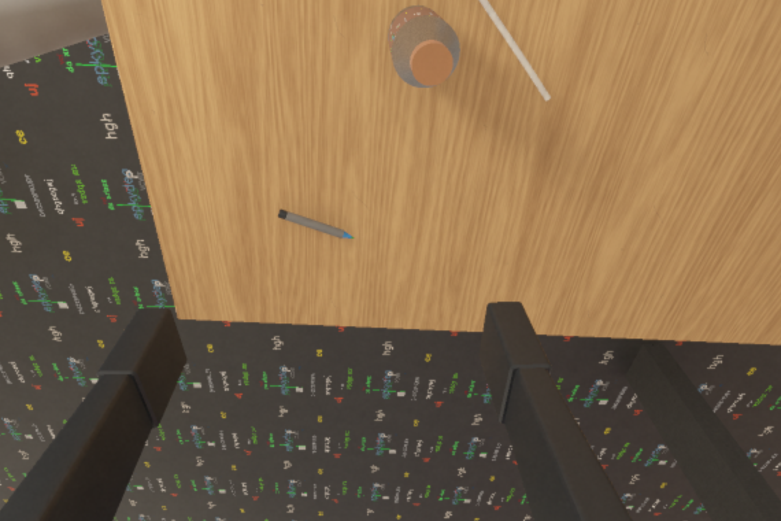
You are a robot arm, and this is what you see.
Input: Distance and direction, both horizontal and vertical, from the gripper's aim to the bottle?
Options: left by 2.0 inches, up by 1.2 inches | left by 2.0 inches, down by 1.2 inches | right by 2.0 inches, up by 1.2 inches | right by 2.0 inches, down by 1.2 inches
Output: right by 2.0 inches, up by 1.2 inches
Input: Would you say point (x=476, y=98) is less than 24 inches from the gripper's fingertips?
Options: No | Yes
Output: Yes
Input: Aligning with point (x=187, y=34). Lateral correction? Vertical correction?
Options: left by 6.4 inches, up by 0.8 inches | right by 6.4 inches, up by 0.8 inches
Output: left by 6.4 inches, up by 0.8 inches
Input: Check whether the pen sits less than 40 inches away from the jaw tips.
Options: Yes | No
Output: Yes
